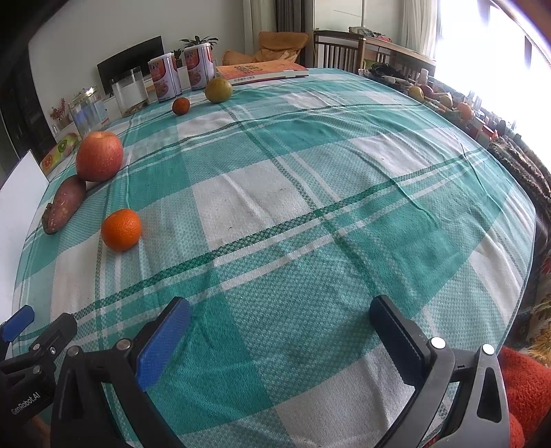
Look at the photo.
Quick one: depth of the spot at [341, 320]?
0.103m
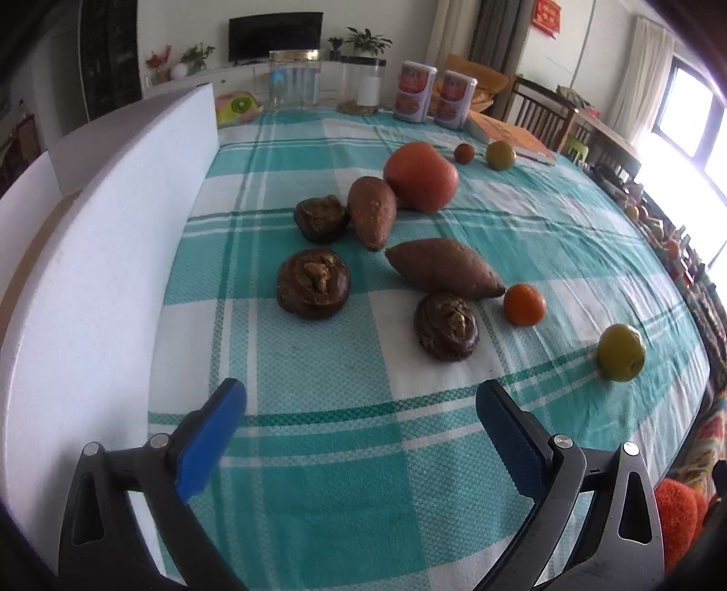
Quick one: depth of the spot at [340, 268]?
0.169m
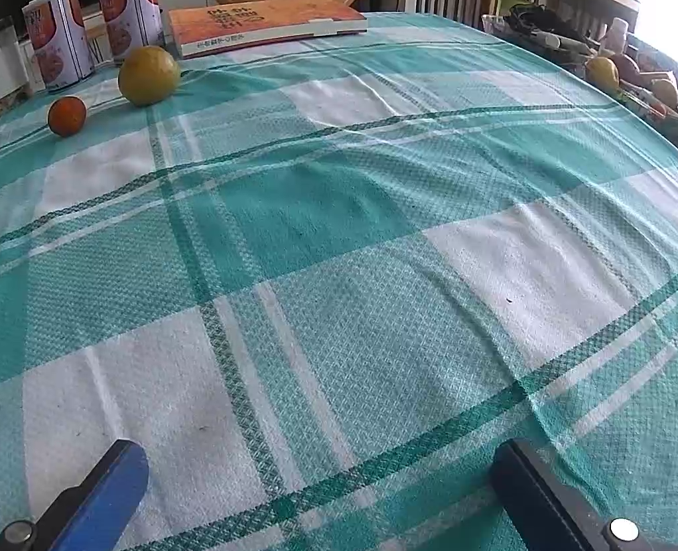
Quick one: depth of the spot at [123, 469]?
0.085m
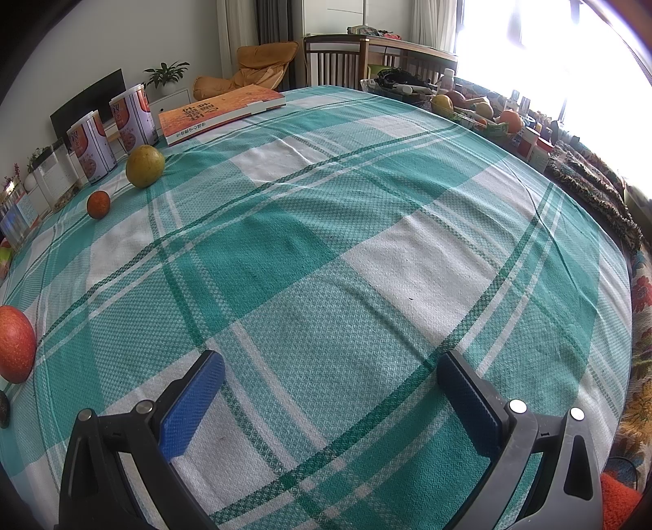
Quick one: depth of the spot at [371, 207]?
0.173m
